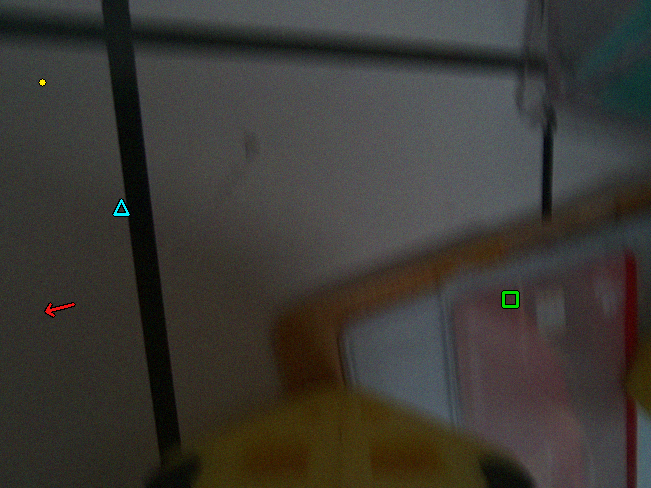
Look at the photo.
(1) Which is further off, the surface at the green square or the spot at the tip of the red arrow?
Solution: The surface at the green square
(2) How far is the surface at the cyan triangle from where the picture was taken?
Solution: 75 mm
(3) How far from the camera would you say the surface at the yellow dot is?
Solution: 68 mm
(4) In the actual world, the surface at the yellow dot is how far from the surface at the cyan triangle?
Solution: 21 mm
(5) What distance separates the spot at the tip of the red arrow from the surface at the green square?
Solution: 95 mm
